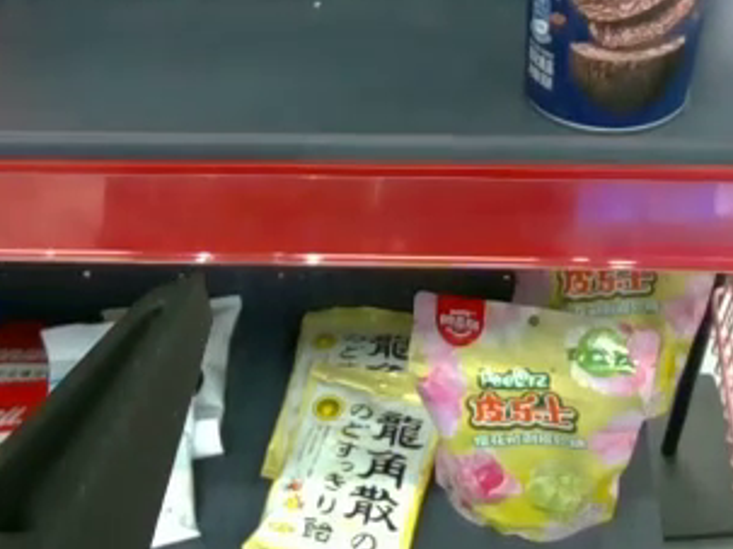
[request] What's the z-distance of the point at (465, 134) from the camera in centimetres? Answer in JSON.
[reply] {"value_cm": 30.2}
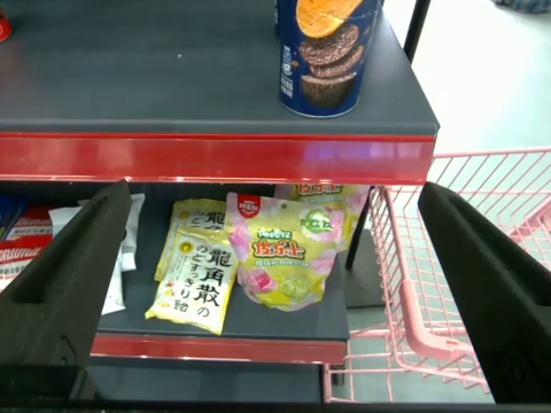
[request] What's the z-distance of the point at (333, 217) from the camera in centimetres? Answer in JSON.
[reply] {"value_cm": 52.8}
